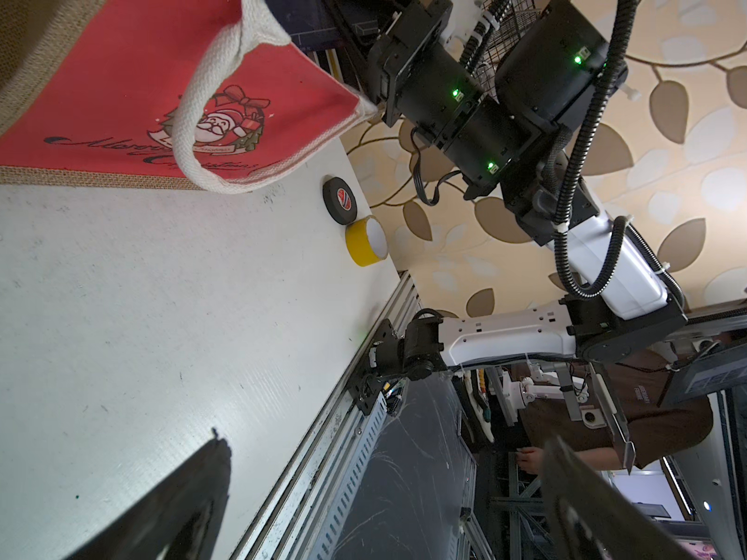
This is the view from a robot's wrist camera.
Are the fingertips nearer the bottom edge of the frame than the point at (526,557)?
no

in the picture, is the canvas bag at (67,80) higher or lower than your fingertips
higher

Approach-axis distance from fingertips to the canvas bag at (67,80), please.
0.153 meters

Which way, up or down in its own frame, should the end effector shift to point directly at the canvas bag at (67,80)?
up

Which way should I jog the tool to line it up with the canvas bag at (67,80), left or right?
left

